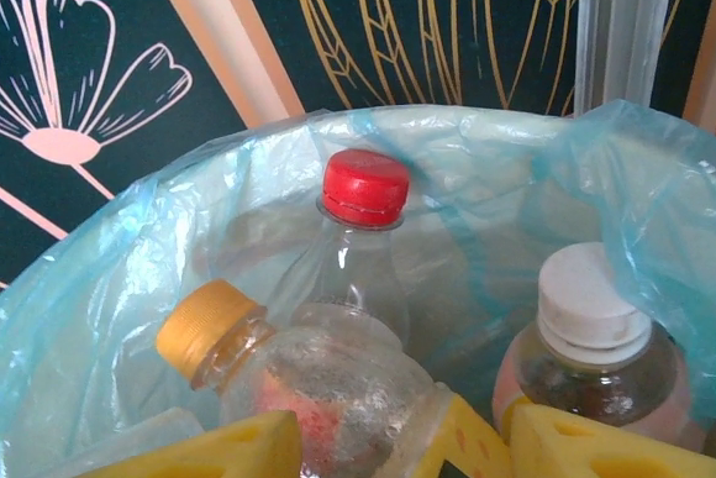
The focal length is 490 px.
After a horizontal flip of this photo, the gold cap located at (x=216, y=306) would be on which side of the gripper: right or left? right
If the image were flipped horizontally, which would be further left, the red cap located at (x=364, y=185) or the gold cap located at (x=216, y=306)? the red cap
